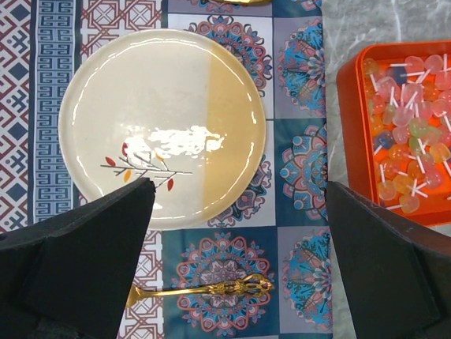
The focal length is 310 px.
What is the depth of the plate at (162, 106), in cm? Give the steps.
True size ≈ 20.8 cm
Opposite edges: (70, 83), (256, 169)
Apparent size = √((256 - 70)² + (169 - 83)²) = 205 px
Distance from the camera = focal length × true size / apparent size = 310 × 20.8 / 205 = 31.5 cm
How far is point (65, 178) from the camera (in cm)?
31.6
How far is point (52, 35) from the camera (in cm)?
32.1
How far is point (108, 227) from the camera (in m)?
0.103
